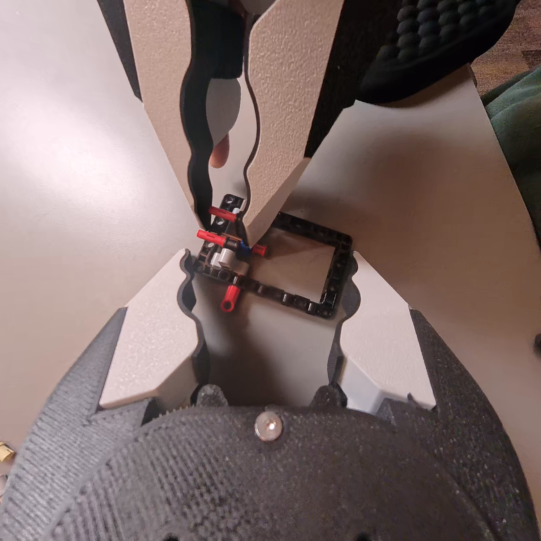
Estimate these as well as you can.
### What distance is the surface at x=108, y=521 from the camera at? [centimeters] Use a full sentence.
The depth of the surface at x=108, y=521 is 3.8 centimeters.

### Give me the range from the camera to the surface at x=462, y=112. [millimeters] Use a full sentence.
The camera is separated from the surface at x=462, y=112 by 183 millimeters.

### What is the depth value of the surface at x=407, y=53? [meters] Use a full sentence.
The surface at x=407, y=53 sits 0.171 meters from the camera.

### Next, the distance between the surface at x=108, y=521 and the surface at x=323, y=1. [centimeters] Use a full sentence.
As the crow flies, the surface at x=108, y=521 to the surface at x=323, y=1 is 12.1 centimeters.

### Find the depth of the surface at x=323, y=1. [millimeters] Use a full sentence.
The surface at x=323, y=1 has a depth from the camera of 59 millimeters.

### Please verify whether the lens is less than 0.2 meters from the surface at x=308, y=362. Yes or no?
yes

